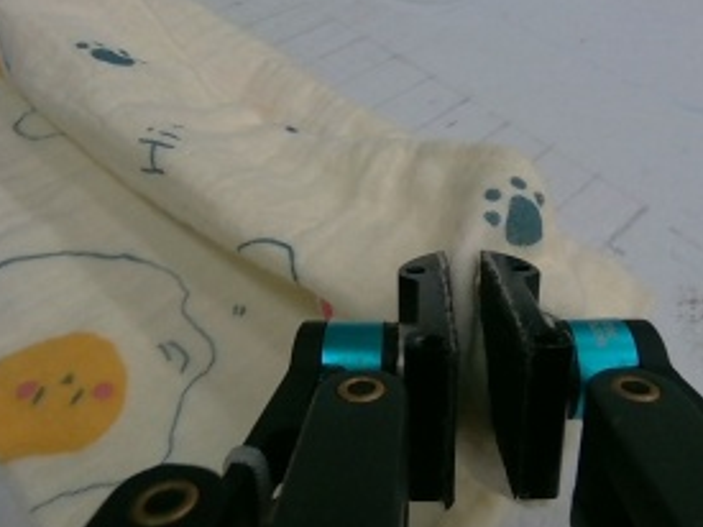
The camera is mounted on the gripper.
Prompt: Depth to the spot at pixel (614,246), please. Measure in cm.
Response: 16 cm

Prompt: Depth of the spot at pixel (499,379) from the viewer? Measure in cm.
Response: 8 cm

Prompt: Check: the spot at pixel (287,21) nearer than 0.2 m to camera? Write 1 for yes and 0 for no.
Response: 0

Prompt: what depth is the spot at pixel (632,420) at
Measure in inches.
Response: 2 in

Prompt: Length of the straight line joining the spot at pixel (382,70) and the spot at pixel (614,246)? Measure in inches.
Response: 5 in

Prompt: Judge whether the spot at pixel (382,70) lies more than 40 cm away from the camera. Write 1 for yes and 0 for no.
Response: 0

